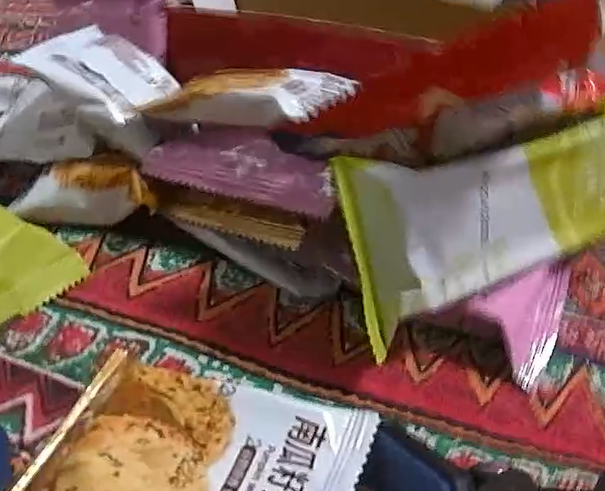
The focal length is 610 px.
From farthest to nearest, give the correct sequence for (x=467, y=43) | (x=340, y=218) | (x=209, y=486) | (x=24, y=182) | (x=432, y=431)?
(x=24, y=182) → (x=340, y=218) → (x=432, y=431) → (x=467, y=43) → (x=209, y=486)

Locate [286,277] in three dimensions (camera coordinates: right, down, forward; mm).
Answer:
(-6, 11, 222)

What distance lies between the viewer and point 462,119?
172 millimetres

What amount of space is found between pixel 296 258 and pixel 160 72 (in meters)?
0.106

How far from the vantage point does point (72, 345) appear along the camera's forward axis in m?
0.183

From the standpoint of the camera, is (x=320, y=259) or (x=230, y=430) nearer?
(x=230, y=430)

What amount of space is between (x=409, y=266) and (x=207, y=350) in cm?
6.9

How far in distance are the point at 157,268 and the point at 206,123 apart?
0.057 m

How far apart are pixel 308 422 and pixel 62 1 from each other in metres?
0.266

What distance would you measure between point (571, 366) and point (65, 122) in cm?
22.7

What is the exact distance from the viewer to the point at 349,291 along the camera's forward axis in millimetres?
224

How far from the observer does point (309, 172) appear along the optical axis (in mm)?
207

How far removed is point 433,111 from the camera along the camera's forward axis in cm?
16.7

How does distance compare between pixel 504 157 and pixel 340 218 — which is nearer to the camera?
pixel 504 157

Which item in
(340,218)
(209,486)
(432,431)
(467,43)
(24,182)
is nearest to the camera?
(209,486)

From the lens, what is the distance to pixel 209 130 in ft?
0.731

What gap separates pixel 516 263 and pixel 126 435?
138 millimetres

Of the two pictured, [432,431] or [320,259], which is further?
[320,259]

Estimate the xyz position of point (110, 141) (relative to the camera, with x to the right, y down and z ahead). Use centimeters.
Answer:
(-7.9, -4.4, 24.4)

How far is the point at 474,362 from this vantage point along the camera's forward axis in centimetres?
19.9

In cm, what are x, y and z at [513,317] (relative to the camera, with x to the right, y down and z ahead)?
(7.1, 2.2, 19.3)

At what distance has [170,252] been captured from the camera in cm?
23.3

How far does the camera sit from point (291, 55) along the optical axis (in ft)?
0.960
